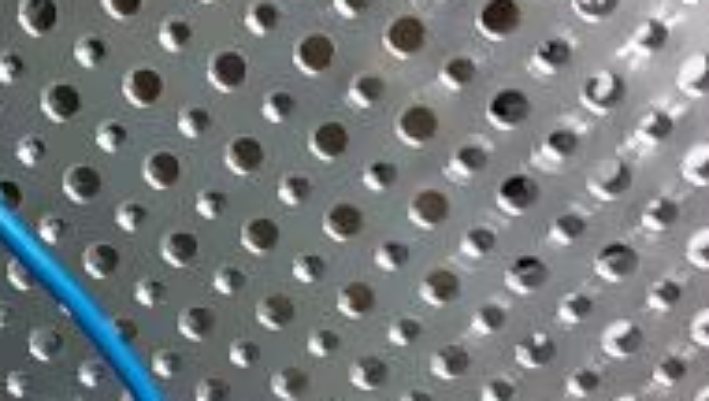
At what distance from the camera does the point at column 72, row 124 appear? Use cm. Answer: about 25.9 centimeters
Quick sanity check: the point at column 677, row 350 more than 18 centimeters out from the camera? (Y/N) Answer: Y
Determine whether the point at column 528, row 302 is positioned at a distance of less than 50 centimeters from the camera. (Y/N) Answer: Y
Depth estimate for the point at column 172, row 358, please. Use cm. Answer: about 28.2 centimeters
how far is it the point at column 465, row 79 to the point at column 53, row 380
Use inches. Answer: about 5.0 inches
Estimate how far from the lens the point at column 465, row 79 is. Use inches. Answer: about 10.3 inches
